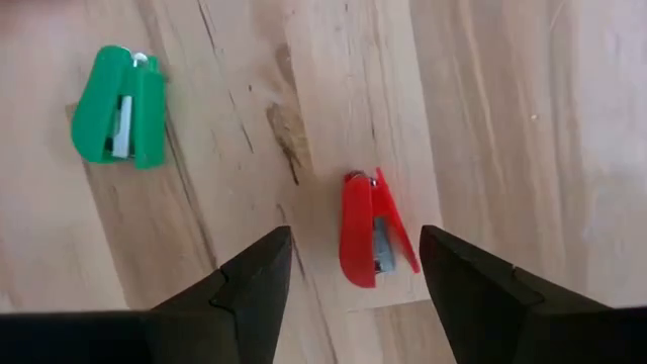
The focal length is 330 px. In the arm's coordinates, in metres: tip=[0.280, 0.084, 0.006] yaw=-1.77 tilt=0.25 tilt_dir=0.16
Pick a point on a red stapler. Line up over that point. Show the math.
Red stapler: pixel (371, 222)
Where the gripper would land: (362, 238)
Offset right in the image ≈ 0.003 m
Offset up in the image ≈ 0.005 m
Image right, in the arm's axes = (cos(yaw), sin(yaw)) = (cos(-1.77), sin(-1.77)) = (-0.198, -0.980)
Image up, in the arm's axes = (-sin(yaw), cos(yaw)) = (0.980, -0.198)
Move = offset right × image right + offset up × image up = 0.003 × (-0.198, -0.980) + 0.005 × (0.980, -0.198) = (0.004, -0.004) m
New position = tip + move = (0.280, 0.084) + (0.004, -0.004) = (0.284, 0.080) m
Distance to move = √(0.004² + (-0.004)²) = 0.006 m
Lined up already (within 0.02 m)? 0.006 < 0.02, so yes
